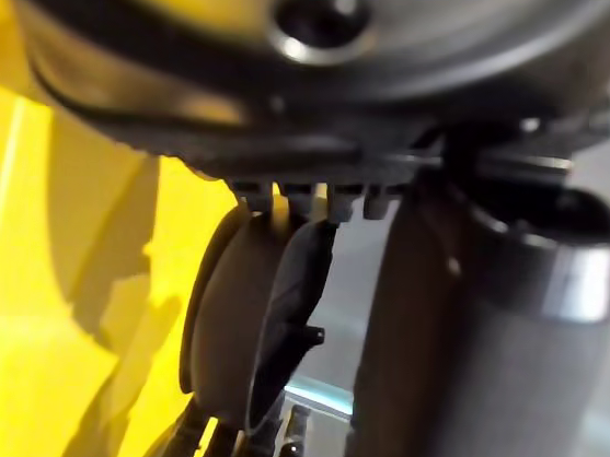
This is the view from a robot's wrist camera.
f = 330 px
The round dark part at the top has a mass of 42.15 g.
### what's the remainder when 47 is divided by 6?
It's 5

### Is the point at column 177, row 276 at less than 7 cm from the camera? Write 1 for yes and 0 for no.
0

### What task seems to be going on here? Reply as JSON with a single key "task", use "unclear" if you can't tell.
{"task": "unclear"}

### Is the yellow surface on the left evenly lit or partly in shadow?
It's partly in shadow, with bright patches elsewhere.

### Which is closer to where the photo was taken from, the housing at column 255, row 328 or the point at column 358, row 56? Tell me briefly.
The point at column 358, row 56 is nearer.

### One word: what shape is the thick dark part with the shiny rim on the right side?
Cylinder

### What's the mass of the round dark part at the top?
The round dark part at the top has a mass of 42.15 g.

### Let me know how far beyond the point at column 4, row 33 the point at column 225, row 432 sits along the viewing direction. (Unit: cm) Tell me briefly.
Approximately 10.6 cm.

